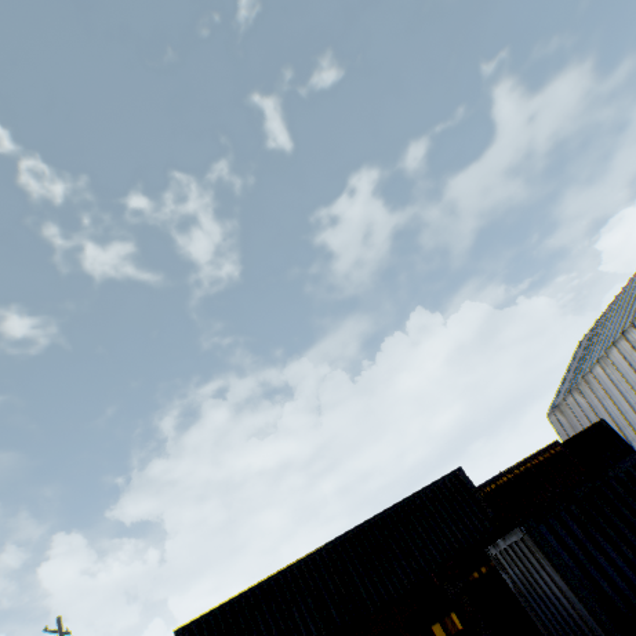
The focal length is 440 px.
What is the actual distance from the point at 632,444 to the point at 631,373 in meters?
6.92

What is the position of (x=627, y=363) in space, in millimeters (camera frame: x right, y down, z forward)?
(26994, 4241, 38585)

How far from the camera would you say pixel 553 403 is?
5049cm

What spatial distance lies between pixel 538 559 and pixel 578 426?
4417 cm

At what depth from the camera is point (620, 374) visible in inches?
1556

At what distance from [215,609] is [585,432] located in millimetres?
26450

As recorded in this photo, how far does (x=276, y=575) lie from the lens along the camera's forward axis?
15.2 m

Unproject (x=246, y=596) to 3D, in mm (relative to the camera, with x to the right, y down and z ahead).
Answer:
(-2533, 9960, 14788)

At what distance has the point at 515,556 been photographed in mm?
9725

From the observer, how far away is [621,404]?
40.0m

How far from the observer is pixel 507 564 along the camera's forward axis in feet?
33.6

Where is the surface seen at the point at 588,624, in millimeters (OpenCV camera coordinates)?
(5290, 6021, 8158)

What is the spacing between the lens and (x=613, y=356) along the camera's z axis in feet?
132

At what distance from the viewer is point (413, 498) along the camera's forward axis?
55.3ft

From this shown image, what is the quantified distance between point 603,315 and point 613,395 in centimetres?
1387

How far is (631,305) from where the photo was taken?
4086 cm
